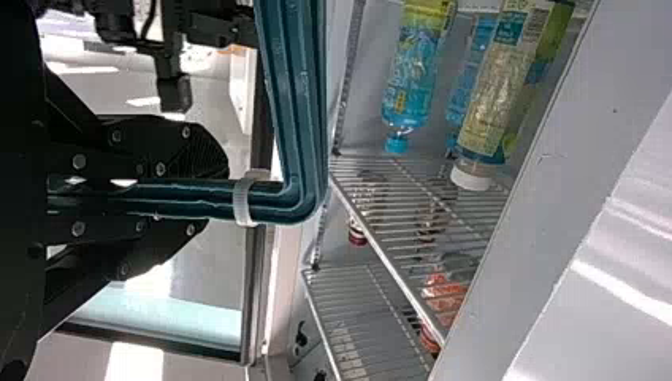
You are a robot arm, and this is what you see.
Looking at this photo, what's the depth of the point at <428, 42>? Answer in cm. Return JSON. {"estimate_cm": 37.8}
So how far away from us is the point at <412, 115> in this picture? Answer in cm. Return JSON. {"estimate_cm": 41.1}
Calculate the distance from the point at <428, 42> to the point at <412, 115>. Answer in cm. Return JSON. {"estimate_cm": 8.2}
